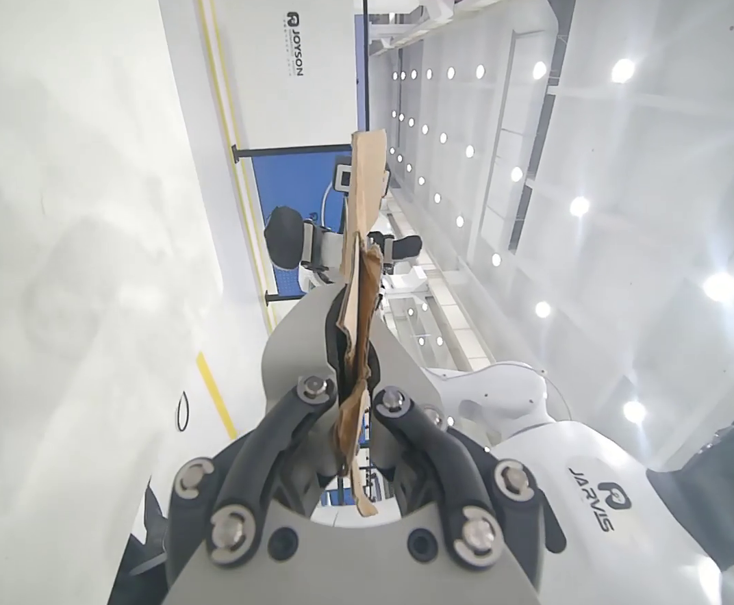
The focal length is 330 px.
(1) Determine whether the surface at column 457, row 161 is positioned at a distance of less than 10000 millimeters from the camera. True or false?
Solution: True.
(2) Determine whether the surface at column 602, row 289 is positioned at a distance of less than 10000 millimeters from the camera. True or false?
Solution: True.
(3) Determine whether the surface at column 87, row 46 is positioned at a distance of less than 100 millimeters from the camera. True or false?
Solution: False.
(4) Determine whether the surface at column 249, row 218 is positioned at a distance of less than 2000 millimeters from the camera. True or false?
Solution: False.
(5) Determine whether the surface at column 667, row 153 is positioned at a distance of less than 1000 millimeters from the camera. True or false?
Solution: False.
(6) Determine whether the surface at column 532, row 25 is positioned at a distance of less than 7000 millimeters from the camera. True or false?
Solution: True.
